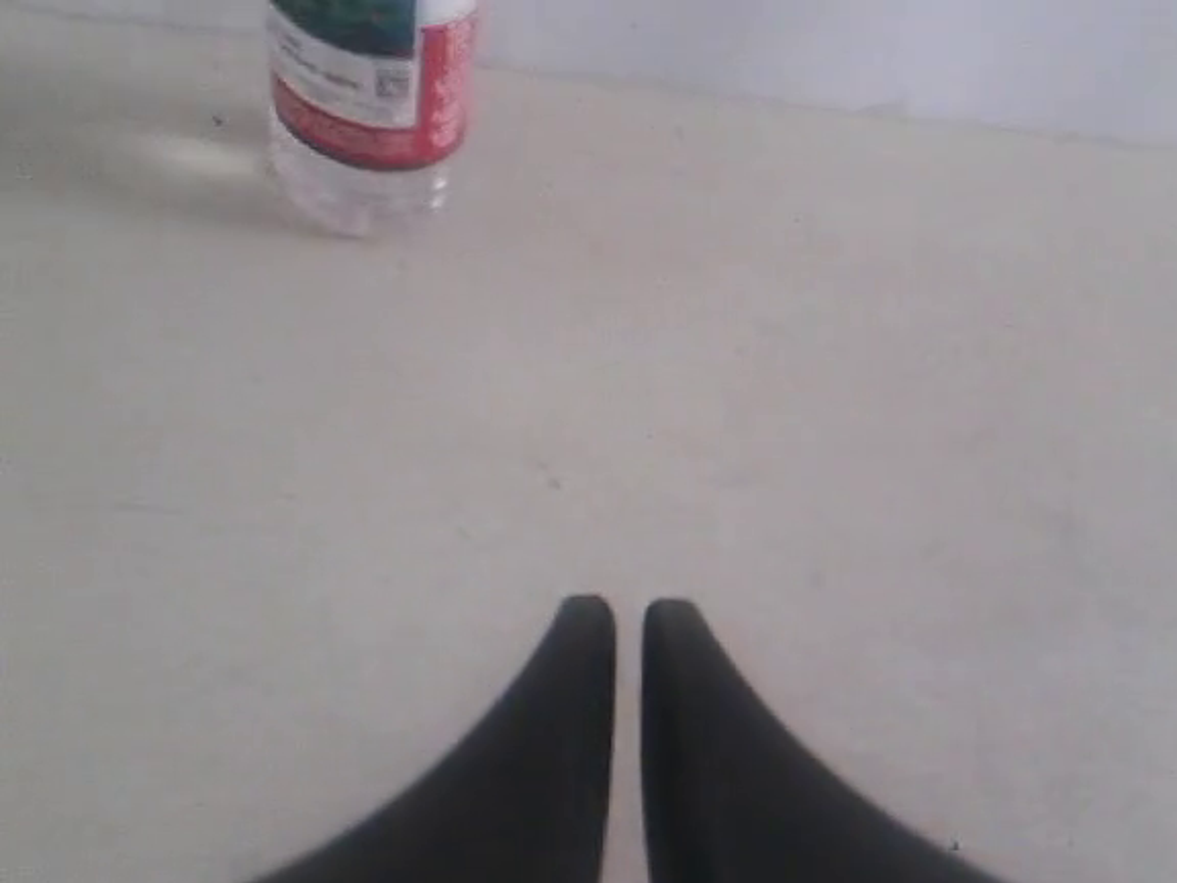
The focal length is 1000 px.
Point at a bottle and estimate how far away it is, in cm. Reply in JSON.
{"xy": [370, 72], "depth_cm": 30.1}
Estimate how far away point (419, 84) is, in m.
0.31
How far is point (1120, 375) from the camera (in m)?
0.40
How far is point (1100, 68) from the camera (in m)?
0.48
